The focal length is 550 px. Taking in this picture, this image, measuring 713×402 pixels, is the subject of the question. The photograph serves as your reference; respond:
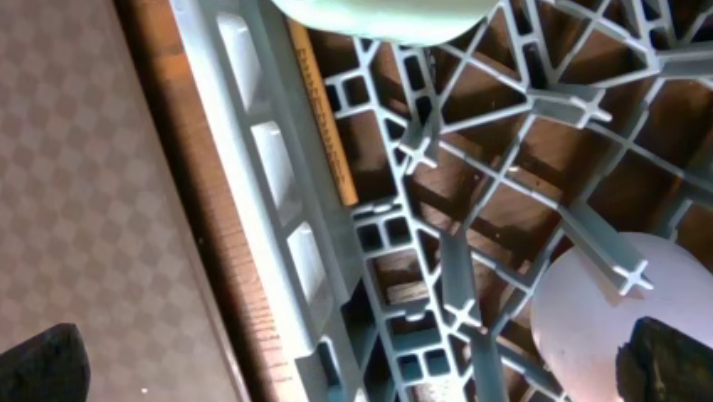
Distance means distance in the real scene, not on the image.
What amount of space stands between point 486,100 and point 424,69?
3.2 centimetres

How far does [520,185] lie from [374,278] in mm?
85

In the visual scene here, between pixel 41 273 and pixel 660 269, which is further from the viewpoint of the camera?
pixel 41 273

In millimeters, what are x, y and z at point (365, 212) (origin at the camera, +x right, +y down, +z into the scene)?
(4, 5, 257)

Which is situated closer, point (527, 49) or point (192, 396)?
point (527, 49)

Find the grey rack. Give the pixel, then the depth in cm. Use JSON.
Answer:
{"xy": [232, 172], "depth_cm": 17.3}

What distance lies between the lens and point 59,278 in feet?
0.995

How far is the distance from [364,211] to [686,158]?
0.481 ft

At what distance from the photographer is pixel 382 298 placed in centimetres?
27.8

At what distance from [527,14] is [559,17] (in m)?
0.015

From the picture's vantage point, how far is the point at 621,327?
179 mm

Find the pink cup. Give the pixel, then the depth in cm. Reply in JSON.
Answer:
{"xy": [592, 323], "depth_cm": 19.2}

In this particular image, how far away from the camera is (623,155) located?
0.225 meters

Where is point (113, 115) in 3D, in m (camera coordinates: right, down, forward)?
(-0.126, -0.044, 0.277)

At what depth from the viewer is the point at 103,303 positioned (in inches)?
11.91

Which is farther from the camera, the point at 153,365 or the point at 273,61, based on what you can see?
the point at 153,365

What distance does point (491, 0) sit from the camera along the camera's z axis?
163mm

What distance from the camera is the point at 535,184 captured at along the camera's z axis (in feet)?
0.846

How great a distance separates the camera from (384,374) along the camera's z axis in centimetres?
26.7
